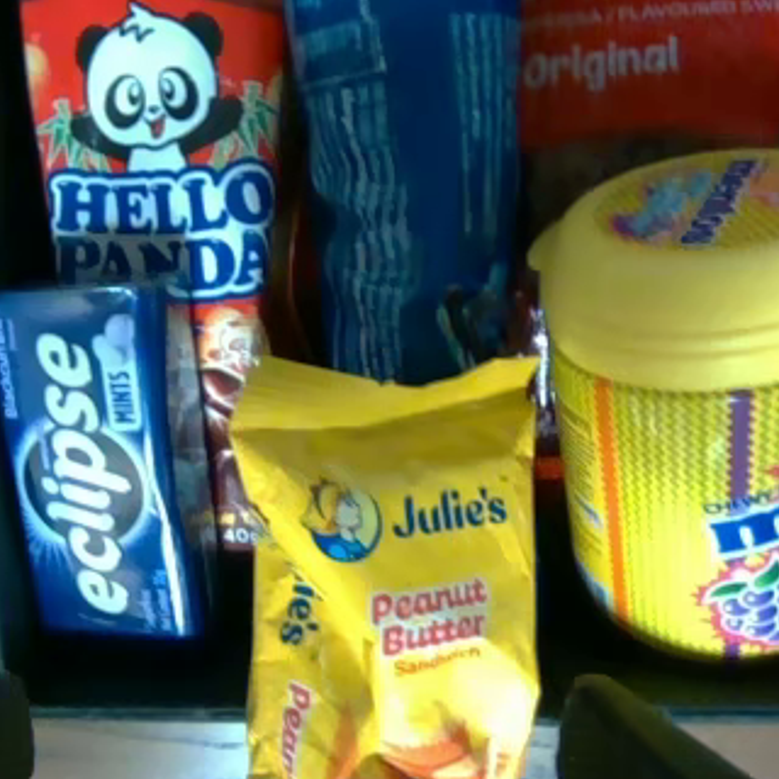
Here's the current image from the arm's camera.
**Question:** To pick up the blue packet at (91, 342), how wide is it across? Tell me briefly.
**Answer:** Looks like 3.9 centimetres.

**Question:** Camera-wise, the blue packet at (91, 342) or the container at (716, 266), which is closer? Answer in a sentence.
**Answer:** Pretty sure it's the container.

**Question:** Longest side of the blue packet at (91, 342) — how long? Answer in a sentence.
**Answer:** I make the blue packet at (91, 342) about 7.4 centimetres.

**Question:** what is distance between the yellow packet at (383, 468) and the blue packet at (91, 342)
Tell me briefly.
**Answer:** Close to 6.1 centimetres.

